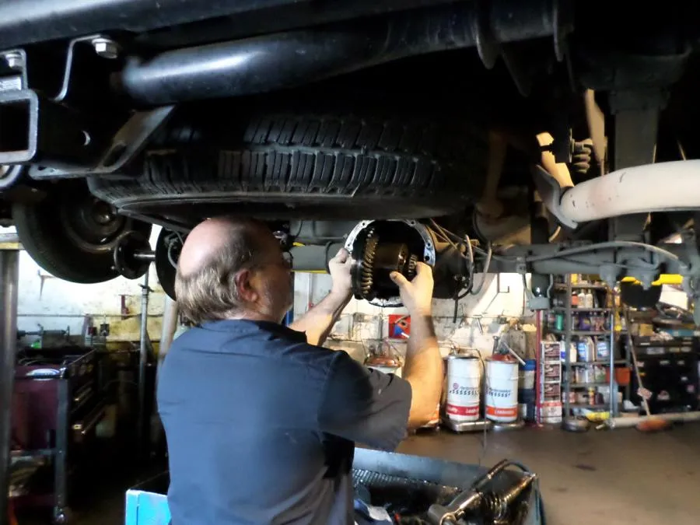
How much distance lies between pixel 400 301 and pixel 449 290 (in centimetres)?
19

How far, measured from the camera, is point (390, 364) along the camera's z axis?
456 cm

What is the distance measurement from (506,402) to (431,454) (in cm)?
113

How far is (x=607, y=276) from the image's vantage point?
1493mm

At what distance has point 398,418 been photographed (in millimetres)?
868

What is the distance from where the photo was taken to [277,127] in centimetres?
81

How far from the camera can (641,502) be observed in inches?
127

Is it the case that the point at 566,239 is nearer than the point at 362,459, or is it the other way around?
the point at 566,239

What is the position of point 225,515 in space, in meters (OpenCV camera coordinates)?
(-0.21, 0.42, 0.83)

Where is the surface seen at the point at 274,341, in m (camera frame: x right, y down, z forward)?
(-0.12, 0.13, 0.83)

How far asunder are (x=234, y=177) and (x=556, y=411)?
511cm

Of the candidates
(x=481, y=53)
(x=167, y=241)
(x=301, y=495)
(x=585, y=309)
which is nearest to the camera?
(x=481, y=53)

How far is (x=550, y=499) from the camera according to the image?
10.5 feet

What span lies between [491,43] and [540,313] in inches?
194

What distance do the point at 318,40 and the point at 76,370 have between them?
126 inches

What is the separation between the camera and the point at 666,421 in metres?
4.93

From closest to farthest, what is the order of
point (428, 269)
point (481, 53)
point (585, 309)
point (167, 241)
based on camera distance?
point (481, 53), point (428, 269), point (167, 241), point (585, 309)

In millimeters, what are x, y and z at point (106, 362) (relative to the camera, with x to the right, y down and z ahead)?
(-2033, 830, 4164)

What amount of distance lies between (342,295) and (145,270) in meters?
0.76

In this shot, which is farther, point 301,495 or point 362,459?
point 362,459

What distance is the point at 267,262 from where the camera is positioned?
0.95 metres

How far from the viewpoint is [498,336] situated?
17.5 feet
